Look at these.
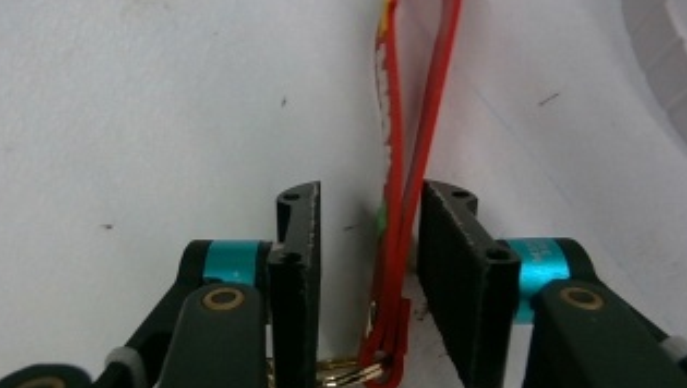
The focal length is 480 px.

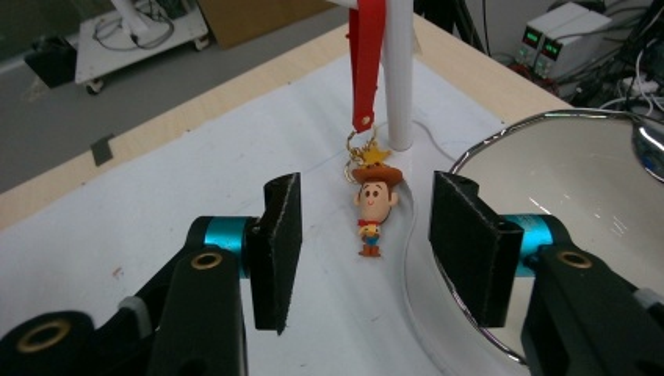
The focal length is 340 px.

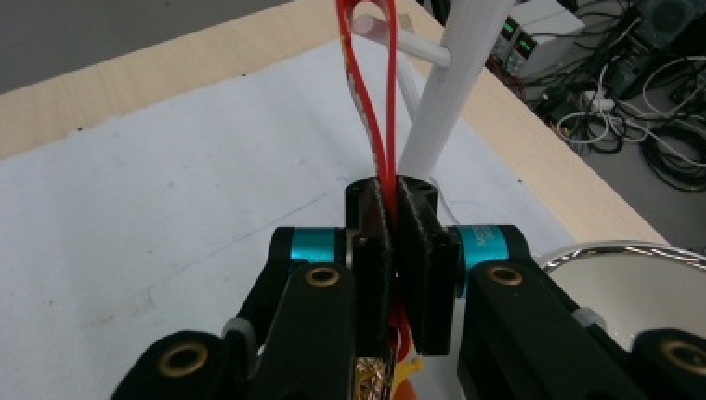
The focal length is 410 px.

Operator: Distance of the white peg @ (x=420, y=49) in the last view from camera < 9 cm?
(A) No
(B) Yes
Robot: A
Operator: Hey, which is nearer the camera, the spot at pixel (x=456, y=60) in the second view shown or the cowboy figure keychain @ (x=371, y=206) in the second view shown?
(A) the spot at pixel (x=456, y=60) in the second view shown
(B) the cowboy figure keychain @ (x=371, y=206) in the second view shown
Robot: B
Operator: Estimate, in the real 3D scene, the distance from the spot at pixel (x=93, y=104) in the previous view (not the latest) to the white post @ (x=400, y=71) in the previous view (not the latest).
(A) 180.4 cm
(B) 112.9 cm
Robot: A
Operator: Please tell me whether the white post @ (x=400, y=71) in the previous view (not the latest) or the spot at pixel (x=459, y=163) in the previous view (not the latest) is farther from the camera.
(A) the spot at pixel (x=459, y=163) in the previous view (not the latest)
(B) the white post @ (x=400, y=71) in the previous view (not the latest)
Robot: B
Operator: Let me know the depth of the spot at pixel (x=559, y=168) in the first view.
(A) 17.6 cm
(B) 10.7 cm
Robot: B
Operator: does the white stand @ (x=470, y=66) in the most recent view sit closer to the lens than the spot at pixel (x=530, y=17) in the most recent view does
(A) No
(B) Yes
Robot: B
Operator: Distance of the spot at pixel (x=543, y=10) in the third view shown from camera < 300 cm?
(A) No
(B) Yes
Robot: B
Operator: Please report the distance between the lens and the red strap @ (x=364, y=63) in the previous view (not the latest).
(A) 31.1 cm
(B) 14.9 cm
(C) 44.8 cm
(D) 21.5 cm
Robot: D
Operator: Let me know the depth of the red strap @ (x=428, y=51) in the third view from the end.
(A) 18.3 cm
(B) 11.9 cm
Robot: B
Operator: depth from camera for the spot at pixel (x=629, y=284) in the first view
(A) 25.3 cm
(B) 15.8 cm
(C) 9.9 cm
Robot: C
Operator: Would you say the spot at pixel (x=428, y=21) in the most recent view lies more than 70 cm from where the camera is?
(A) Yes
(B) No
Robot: B
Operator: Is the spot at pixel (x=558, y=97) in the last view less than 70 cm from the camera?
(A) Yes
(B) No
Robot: B
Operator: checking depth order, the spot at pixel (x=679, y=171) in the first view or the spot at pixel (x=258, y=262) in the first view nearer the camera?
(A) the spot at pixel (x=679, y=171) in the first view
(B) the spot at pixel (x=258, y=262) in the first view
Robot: B
